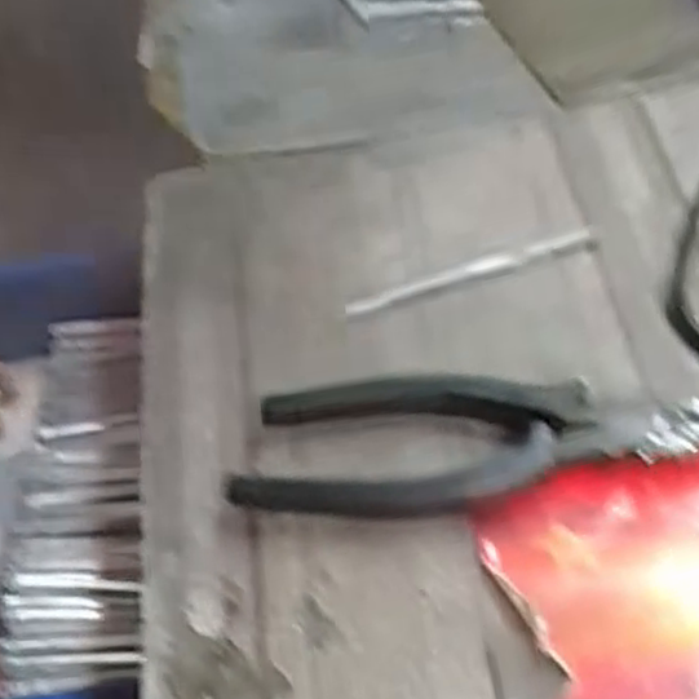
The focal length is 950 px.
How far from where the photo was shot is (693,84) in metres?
0.427

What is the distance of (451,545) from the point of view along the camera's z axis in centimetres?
29.5

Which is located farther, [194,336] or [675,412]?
[194,336]

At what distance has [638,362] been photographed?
0.333m

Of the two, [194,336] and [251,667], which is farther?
[194,336]

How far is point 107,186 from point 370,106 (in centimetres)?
116.2

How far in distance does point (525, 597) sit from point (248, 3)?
0.380 metres

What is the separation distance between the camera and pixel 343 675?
10.63 inches

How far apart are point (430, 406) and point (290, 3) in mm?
282

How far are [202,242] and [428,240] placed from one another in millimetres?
91

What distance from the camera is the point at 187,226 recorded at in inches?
16.08

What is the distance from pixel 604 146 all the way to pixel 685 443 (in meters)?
0.166

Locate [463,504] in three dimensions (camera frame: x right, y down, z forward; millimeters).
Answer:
(37, 51, 302)

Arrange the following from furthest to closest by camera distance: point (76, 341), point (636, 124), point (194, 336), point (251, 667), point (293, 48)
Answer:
point (76, 341), point (293, 48), point (636, 124), point (194, 336), point (251, 667)

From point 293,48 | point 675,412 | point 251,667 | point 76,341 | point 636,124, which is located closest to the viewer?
point 251,667

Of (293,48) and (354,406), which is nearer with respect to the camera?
(354,406)

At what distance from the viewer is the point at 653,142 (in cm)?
41.0

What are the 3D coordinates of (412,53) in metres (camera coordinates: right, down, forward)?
(0.032, -0.137, 0.486)

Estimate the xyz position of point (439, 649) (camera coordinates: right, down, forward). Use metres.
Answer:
(0.027, 0.089, 0.269)

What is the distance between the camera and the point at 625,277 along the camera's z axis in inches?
14.09

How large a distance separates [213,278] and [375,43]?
0.171 meters

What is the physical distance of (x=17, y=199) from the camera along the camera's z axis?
155.9 centimetres

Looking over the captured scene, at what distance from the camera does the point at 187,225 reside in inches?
16.09
